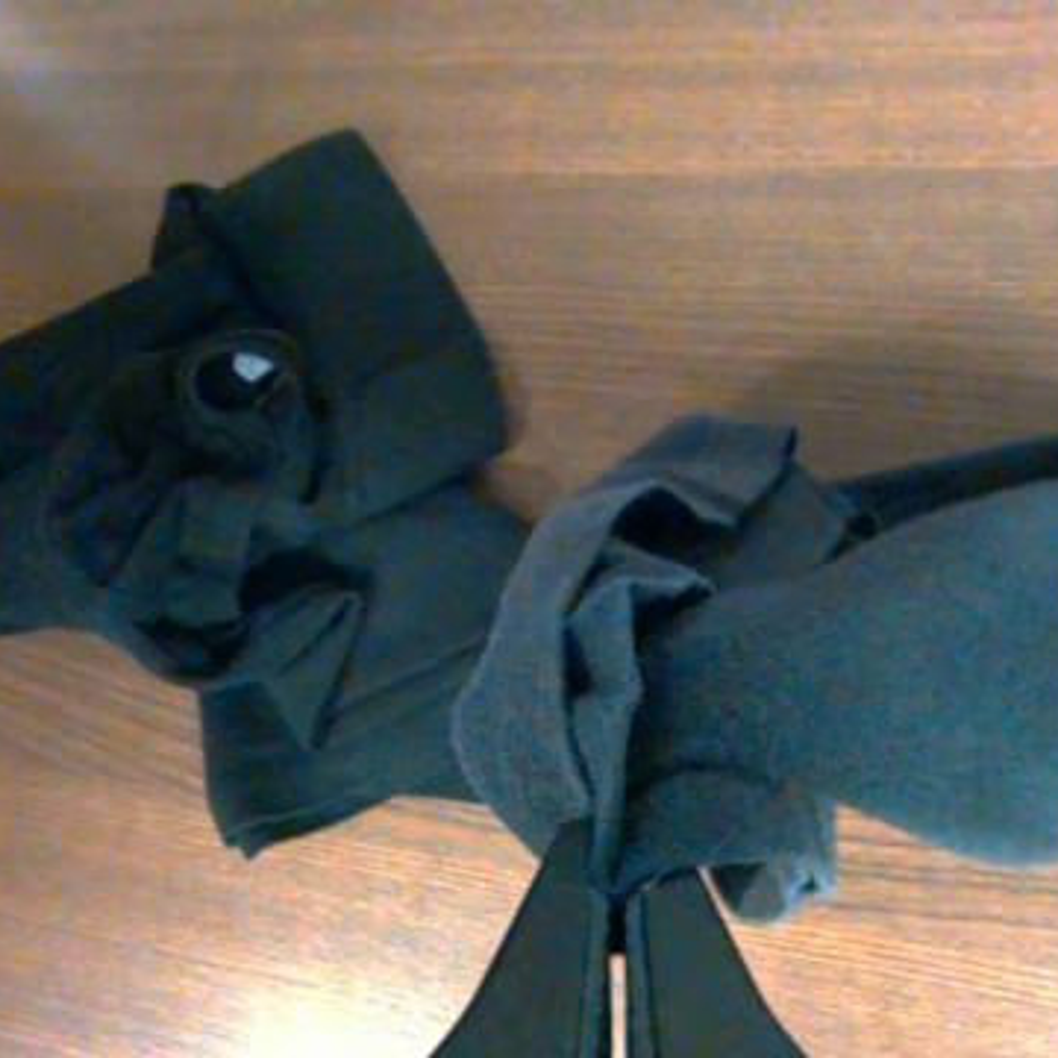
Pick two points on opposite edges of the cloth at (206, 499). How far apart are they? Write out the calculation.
Physical size ≈ 23.2 cm
Endpoints: (74, 312), (412, 789)
Apparent size = √((412 - 74)² + (789 - 312)²) = 585 px
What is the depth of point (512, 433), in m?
0.378
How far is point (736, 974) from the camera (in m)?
0.063
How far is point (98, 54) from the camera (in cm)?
49.1
